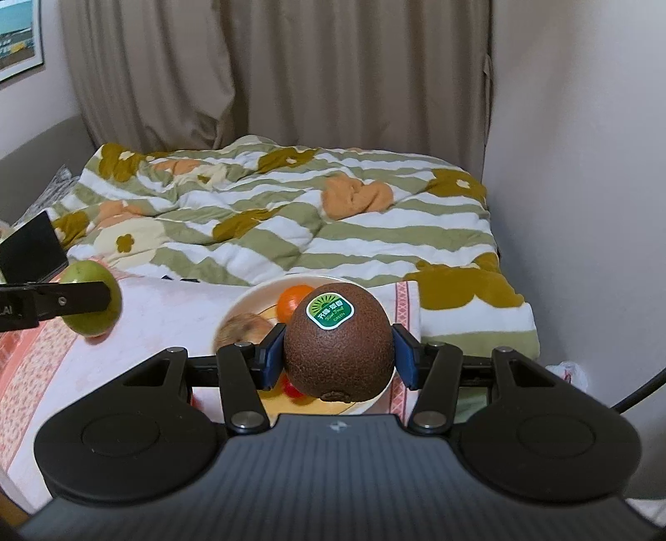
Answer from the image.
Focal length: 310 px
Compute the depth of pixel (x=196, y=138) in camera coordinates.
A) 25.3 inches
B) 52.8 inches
B
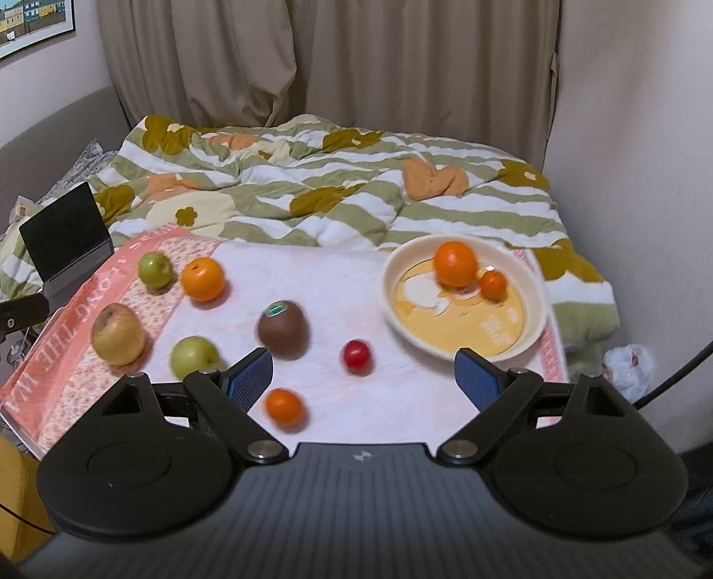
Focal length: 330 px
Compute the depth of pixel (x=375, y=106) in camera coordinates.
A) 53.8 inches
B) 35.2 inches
A
